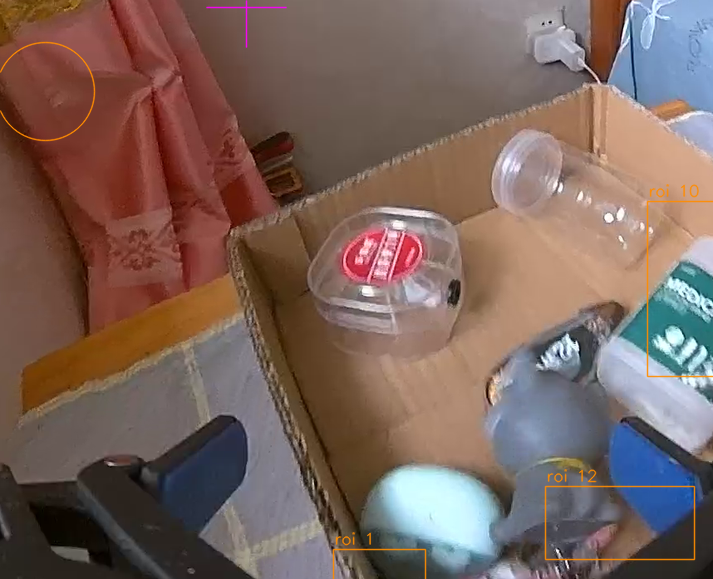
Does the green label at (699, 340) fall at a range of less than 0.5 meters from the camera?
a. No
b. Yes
b
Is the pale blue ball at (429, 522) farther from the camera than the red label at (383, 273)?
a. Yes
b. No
b
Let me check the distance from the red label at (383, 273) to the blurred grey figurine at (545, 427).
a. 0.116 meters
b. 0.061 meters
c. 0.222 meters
a
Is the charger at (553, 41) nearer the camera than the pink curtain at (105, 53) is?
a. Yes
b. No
b
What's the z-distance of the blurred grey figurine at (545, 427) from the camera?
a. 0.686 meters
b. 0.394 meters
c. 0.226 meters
c
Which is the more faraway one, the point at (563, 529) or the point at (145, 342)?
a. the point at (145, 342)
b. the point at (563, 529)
a
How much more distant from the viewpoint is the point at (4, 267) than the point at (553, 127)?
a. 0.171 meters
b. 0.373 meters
a
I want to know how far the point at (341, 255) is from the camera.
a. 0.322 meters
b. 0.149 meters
a
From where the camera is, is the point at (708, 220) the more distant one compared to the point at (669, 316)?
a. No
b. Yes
b
